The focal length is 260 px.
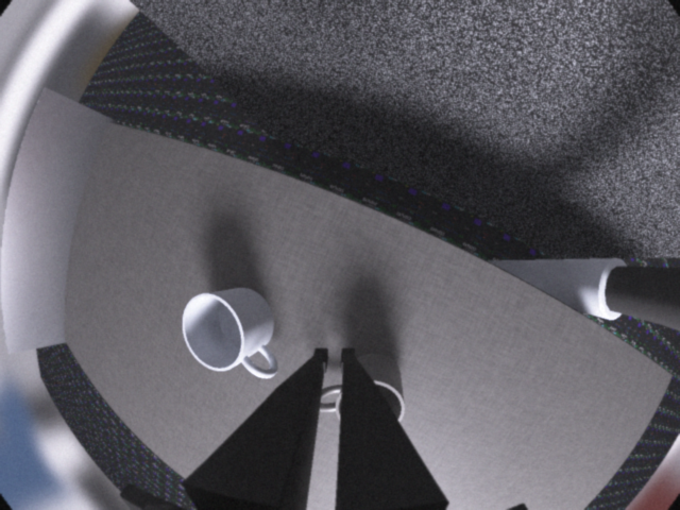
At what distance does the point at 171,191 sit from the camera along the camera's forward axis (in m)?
0.359

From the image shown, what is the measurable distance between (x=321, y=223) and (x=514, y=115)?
16.47 inches

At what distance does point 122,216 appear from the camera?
15.15 inches

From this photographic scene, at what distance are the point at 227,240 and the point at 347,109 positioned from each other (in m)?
0.539

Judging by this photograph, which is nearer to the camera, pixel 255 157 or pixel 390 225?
pixel 390 225

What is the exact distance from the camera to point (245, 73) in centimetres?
61.2

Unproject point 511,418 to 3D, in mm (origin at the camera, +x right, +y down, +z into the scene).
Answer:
(245, 232, 259)

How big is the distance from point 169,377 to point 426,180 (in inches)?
39.29

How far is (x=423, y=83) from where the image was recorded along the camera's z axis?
413 millimetres

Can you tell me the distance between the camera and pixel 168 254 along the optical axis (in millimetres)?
356

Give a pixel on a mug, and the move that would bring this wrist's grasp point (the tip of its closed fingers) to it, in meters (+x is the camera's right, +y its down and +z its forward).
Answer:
(222, 330), offset (-0.163, 0.052, 0.190)

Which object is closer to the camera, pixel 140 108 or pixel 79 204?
pixel 79 204

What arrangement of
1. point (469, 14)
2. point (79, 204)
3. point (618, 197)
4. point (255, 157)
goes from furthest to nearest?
point (255, 157)
point (79, 204)
point (618, 197)
point (469, 14)

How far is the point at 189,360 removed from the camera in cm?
34.5

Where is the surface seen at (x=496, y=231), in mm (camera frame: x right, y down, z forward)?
(704, -107, 1011)

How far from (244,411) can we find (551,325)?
0.459 m

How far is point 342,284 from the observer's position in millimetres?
306

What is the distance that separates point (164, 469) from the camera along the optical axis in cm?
135.4
